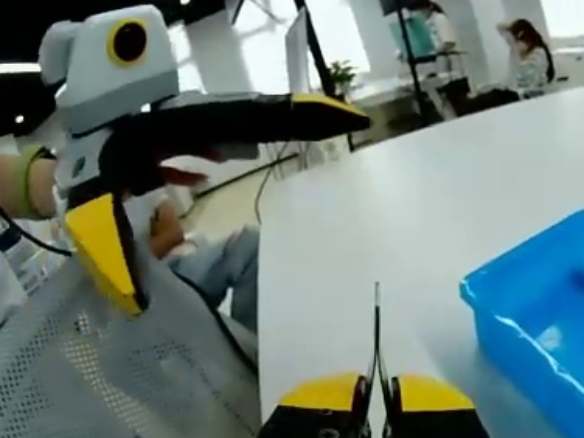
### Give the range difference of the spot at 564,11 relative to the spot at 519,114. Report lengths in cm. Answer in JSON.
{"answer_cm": 229.0}

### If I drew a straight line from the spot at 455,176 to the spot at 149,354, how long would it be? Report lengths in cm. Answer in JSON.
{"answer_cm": 41.4}

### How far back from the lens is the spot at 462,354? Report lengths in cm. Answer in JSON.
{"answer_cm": 17.4}

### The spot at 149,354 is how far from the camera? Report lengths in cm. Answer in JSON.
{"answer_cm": 18.7}

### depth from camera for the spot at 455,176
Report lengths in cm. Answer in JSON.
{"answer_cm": 40.6}

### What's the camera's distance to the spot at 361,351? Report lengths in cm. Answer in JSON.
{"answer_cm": 21.6}

